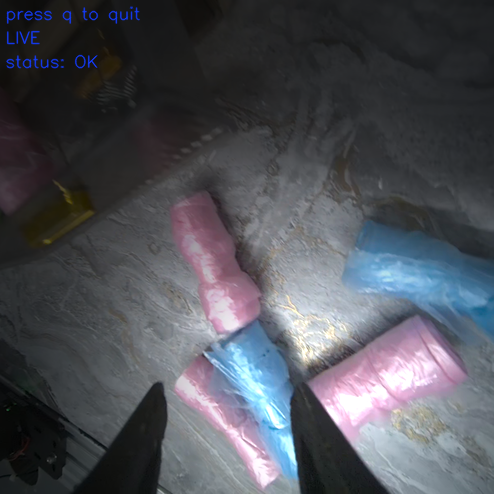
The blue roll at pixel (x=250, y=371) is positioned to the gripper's right.
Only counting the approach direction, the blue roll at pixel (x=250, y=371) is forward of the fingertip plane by 7.9 cm.
